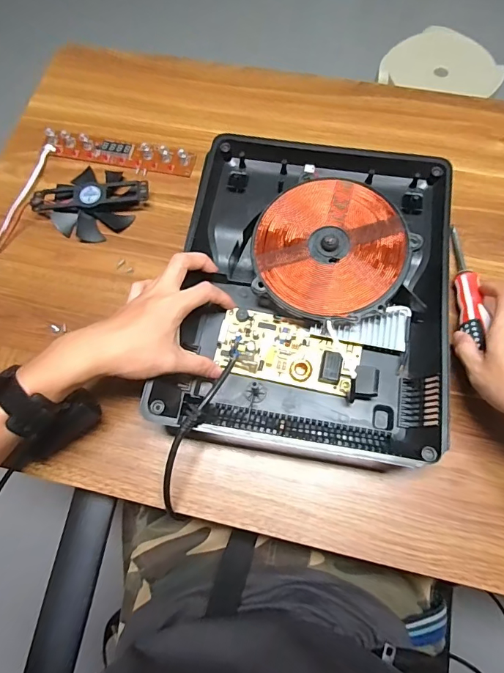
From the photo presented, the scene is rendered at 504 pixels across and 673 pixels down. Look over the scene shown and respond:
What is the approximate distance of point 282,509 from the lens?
404mm

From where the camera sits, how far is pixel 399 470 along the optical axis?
0.409 m

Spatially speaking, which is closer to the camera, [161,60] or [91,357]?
[91,357]

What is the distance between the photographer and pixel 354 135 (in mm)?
565

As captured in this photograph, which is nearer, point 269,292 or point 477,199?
point 269,292

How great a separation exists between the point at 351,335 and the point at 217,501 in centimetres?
20.9

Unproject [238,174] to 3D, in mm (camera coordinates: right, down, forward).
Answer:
(-16, -195, 506)

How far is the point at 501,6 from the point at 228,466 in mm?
2319

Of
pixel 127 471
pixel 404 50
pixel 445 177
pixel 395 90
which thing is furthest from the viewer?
pixel 404 50

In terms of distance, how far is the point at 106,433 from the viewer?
436 millimetres

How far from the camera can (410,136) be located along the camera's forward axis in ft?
1.855

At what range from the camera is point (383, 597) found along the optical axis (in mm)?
502

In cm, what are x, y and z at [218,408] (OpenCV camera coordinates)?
(-3.3, 7.2, 41.8)

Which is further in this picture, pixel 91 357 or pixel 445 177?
pixel 445 177

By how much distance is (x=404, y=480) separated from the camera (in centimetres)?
40.6

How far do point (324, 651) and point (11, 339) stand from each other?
17.57 inches

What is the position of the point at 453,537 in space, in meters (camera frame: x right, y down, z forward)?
(0.187, 0.186, 0.391)

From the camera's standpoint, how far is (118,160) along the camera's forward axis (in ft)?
1.806

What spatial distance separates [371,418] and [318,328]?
102 millimetres

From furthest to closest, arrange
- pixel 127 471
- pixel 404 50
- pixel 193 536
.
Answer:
pixel 404 50 → pixel 193 536 → pixel 127 471

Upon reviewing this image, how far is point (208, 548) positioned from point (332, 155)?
49.8 centimetres

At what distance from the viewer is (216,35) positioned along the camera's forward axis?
208.0 cm

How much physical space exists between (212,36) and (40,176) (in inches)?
78.45
